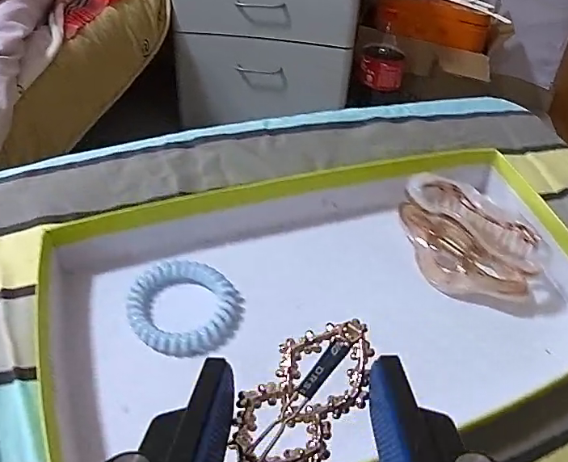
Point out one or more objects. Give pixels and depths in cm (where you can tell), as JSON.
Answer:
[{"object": "green-edged tray", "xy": [48, 333], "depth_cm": 20.0}, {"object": "gold hair clip", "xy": [307, 402]}, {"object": "blue coil tie", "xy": [183, 305]}]

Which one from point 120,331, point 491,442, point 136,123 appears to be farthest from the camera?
point 136,123

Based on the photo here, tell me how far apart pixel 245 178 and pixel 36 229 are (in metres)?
0.133

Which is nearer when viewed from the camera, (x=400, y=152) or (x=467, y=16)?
(x=400, y=152)

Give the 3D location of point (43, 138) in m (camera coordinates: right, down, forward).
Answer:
(-0.362, -0.140, 0.678)

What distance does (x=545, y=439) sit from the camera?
0.646ft

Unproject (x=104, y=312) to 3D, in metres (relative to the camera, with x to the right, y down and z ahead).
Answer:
(-0.089, 0.040, 0.234)

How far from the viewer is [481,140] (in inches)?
14.11

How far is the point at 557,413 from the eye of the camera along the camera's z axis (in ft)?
0.676

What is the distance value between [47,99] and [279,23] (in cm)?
48.0

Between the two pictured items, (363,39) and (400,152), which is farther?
(363,39)

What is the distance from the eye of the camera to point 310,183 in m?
0.269

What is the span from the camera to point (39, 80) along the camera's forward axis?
652mm

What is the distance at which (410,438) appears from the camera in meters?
0.082

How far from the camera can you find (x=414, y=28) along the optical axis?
108.6cm

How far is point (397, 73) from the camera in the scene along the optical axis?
106.0 centimetres

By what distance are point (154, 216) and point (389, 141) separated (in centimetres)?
18.1

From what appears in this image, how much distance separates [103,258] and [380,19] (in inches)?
37.77
